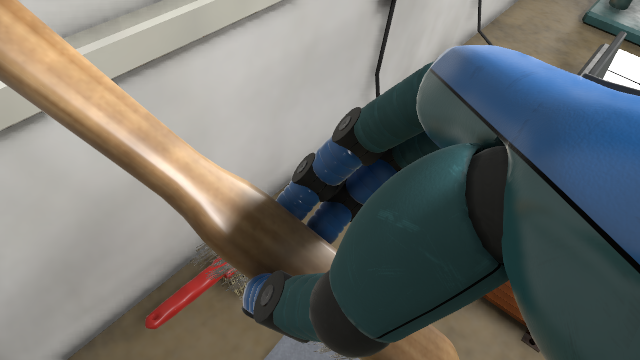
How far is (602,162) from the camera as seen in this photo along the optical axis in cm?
6.4

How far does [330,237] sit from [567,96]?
12.0cm

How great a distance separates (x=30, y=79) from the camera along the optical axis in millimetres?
137

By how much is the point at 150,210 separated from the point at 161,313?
0.13 meters

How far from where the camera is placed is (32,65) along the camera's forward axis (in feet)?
0.45

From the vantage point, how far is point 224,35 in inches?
20.94

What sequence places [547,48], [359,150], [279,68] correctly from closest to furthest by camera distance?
[359,150]
[279,68]
[547,48]

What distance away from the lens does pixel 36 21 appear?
0.14 meters

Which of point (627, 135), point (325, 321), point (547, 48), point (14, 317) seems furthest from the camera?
point (547, 48)

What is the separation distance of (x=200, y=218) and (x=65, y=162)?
0.36 meters

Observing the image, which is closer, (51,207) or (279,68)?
(51,207)

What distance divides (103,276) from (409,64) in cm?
75.7

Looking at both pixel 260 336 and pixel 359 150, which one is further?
pixel 260 336

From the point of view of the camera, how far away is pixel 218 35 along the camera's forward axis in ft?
1.72

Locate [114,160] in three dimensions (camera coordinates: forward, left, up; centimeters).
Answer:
(15.2, 6.7, 0.6)

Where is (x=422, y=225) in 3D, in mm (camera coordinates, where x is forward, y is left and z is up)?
(86, -19, -8)

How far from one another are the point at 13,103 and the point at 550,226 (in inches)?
15.57

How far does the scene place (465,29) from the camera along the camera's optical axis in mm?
1227

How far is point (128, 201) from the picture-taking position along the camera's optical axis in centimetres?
55.6

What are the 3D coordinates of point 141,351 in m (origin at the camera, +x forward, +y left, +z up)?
(0.632, 0.242, -0.232)

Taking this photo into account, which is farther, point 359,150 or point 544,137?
point 359,150

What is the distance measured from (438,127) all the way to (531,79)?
2.6cm

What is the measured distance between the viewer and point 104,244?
1.849 feet
